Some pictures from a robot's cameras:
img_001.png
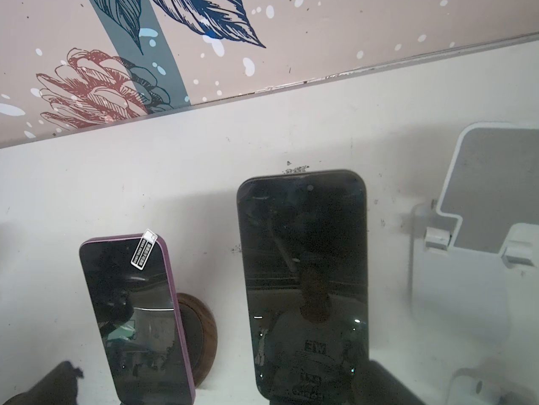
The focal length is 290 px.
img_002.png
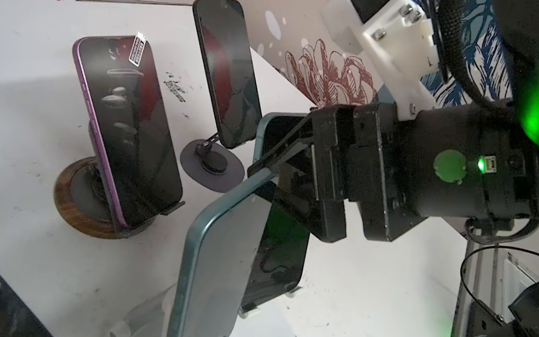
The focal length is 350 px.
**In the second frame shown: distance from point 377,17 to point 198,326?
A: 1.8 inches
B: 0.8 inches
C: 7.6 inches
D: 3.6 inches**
C: 7.6 inches

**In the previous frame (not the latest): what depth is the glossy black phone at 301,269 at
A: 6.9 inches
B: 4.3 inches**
A: 6.9 inches

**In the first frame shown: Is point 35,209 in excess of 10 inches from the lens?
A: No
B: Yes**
B: Yes

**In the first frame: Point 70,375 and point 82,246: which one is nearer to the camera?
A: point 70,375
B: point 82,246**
A: point 70,375

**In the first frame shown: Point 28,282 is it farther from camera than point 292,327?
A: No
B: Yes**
B: Yes

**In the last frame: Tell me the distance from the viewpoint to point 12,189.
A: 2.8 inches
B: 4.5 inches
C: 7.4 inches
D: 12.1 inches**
D: 12.1 inches

